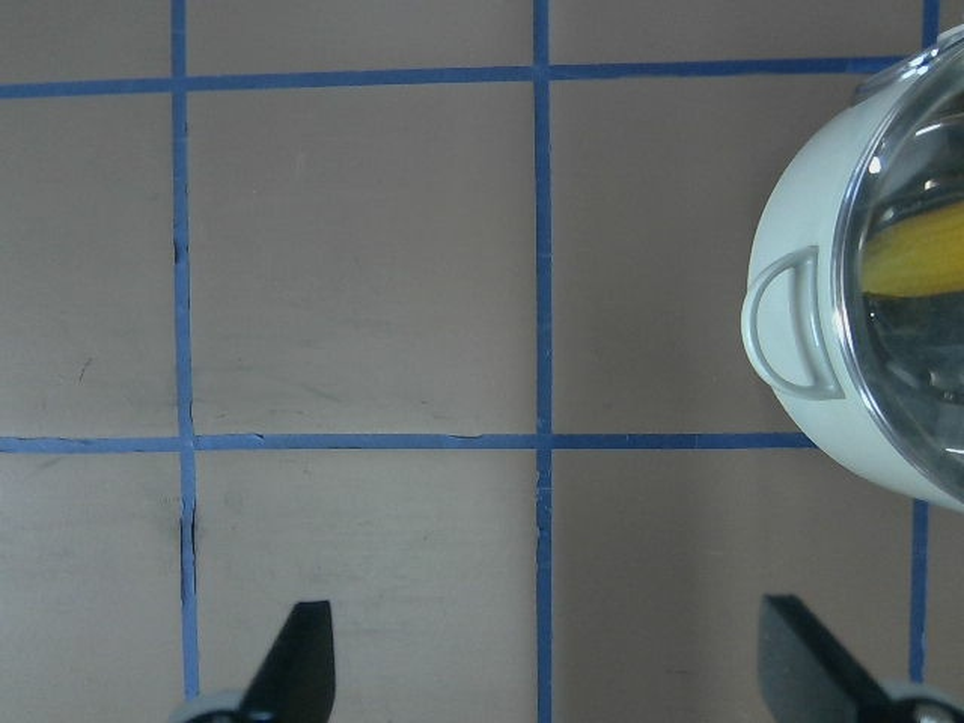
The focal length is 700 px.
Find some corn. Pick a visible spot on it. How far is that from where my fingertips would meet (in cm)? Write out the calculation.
Where the fingertips would meet: at (540, 613), depth ~ 16.0 cm
Corn: at (915, 256), depth ~ 35.5 cm
Forward = object depth - fingertip depth = 35.5 - 16.0 = 19.5 cm
Right of the fingertips ~ 20.6 cm
Down from the fingertips ~ -11.1 cm
Distance = sqrt(forward**2 + right**2 + down**2) = sqrt(19.5**2 + 20.6**2 + (-11.1)**2) = 30.5 cm
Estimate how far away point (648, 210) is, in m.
0.446
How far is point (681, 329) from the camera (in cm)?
44.7
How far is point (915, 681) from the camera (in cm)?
44.8
